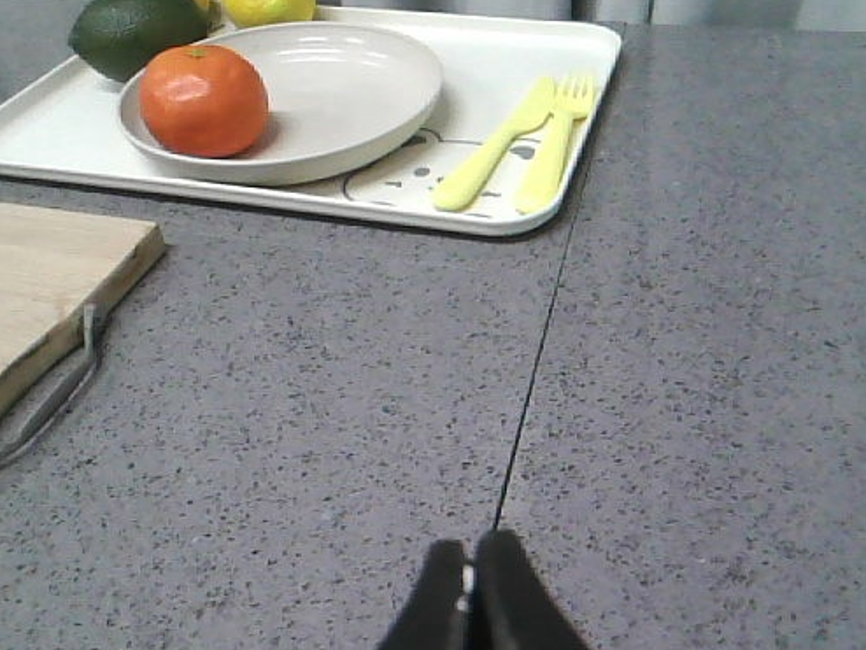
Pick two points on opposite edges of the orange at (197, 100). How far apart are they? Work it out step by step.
Actual size ≈ 6.9 cm
Edges: (139, 100), (267, 100)
Size in pixels = 267 - 139 = 128 px
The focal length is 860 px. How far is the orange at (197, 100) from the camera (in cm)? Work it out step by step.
Depth = focal length × actual size / size in pixels = 860 × 6.9 / 128 = 46.4 cm
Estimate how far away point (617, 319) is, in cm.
39.8
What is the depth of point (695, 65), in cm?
59.7
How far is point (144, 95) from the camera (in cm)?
48.7
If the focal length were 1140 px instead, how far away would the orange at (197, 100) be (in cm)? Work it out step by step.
Depth = focal length × actual size / size in pixels = 1140 × 6.9 / 128 = 61.5 cm
